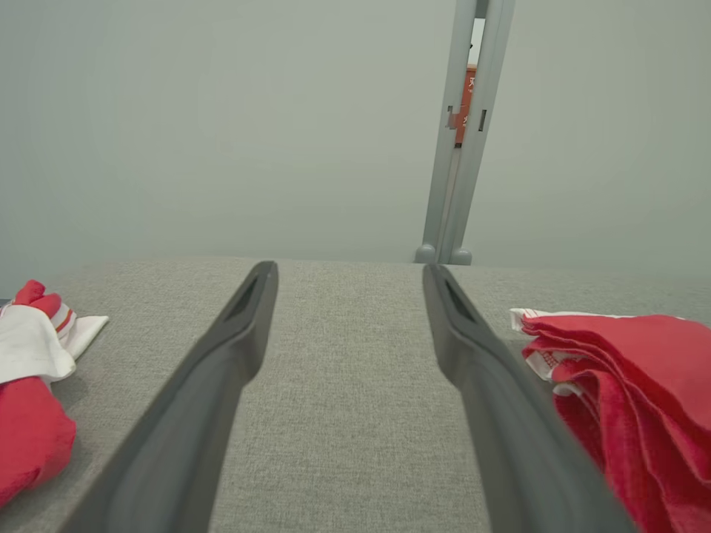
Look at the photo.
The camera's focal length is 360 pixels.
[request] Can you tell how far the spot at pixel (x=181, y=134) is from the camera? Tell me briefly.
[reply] Around 60.3 centimetres.
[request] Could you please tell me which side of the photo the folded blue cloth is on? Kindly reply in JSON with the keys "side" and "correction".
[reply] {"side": "right", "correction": "The folded cloth is red, not blue."}
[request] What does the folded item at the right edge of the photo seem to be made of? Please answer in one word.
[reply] Fabric
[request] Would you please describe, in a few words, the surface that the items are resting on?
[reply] A flat, grey, textured surface
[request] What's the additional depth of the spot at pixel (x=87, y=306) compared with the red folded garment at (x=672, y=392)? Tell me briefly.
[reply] 15.6 centimetres more distance.
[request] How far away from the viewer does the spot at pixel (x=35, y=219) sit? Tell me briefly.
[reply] Somewhere near 67.1 centimetres.
